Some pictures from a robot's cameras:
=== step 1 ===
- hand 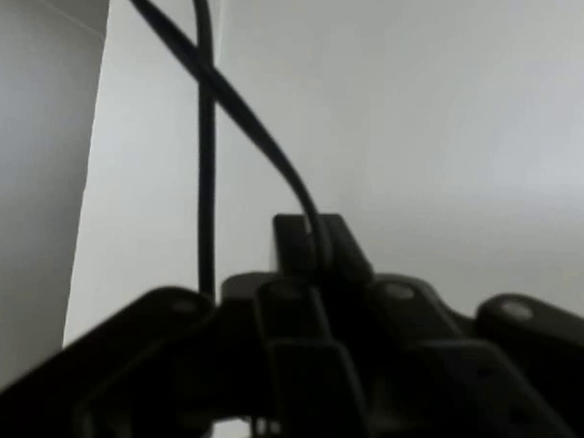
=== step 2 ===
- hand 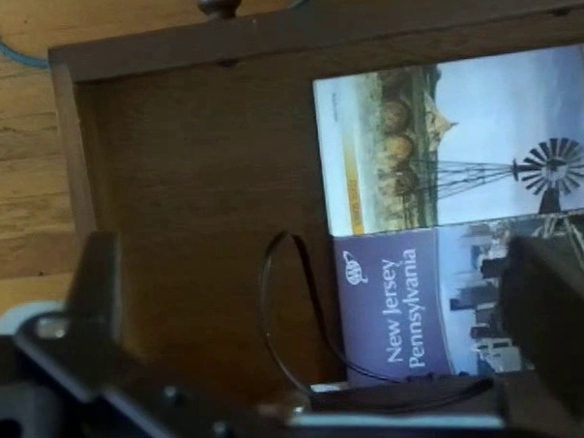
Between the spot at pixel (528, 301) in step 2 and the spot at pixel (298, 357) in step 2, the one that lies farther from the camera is the spot at pixel (298, 357) in step 2.
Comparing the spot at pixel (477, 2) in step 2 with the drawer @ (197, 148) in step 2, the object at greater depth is the drawer @ (197, 148) in step 2.
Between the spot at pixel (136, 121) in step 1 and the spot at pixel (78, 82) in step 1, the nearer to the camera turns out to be the spot at pixel (136, 121) in step 1.
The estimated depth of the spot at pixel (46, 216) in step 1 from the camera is 1.60 m.
